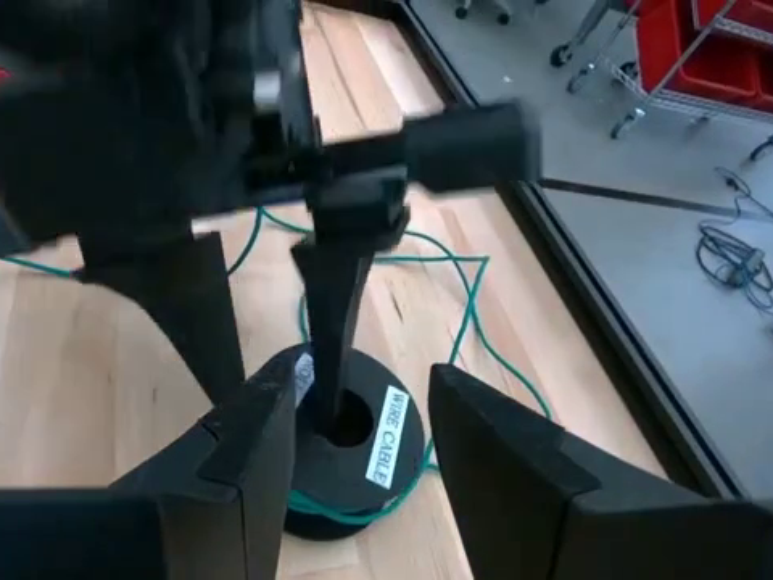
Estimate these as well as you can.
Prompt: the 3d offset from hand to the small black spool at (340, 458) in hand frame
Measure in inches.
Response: 0.1 to the left, 2.4 down, 2.1 forward

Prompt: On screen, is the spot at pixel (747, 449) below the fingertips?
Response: yes

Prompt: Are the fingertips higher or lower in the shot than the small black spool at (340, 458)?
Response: higher

